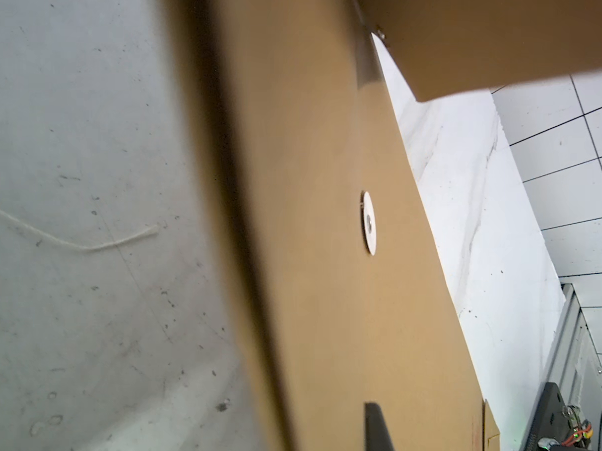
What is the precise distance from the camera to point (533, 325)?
14.75 inches

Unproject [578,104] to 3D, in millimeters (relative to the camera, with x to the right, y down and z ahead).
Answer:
(379, -155, 408)

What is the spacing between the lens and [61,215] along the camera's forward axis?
0.142m

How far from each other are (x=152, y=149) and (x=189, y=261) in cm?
5.2

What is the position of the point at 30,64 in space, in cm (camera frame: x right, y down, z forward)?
(-10.4, -5.9, 14.8)

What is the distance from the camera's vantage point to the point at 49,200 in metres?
0.141

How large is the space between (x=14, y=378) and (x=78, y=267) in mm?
38

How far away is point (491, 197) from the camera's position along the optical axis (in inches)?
15.02

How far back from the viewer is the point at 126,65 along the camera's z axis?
0.554ft

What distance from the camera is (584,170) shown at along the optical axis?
1.391ft

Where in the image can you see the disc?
(368, 230)

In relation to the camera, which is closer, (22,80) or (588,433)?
(22,80)

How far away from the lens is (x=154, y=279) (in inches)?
6.10

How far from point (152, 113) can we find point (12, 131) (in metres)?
0.050

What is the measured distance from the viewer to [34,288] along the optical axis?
0.437ft

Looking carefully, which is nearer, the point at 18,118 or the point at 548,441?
the point at 18,118

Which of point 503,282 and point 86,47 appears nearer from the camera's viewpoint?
point 86,47

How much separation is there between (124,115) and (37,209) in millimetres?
51
